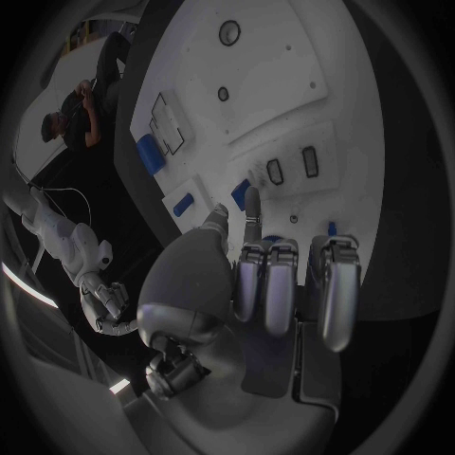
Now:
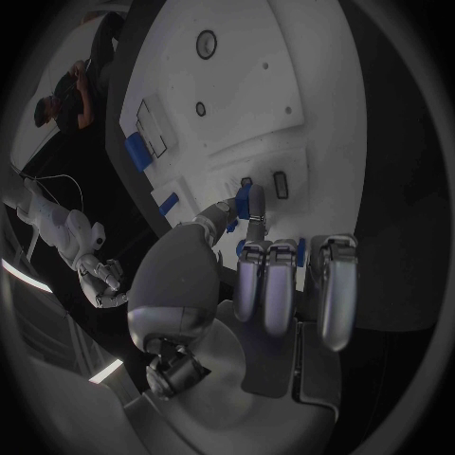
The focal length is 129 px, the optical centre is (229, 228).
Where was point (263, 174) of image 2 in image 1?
[291, 153]
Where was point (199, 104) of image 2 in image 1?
[222, 89]
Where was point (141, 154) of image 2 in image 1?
[154, 156]
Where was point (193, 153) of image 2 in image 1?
[212, 145]
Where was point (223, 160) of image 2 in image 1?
[245, 147]
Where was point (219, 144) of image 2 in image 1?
[243, 127]
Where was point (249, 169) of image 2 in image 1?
[276, 149]
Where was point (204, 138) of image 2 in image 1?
[226, 124]
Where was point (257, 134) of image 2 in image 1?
[284, 110]
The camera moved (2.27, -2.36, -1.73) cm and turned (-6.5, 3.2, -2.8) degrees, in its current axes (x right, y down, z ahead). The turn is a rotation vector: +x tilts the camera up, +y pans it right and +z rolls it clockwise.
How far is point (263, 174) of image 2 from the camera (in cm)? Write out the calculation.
Same point in image 1: (291, 153)
Lens distortion: too large to triangulate
Depth by eye ≈ 11.9 cm
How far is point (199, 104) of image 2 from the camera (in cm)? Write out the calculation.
Same point in image 1: (222, 89)
Lens distortion: too large to triangulate
Depth by eye ≈ 10.4 cm
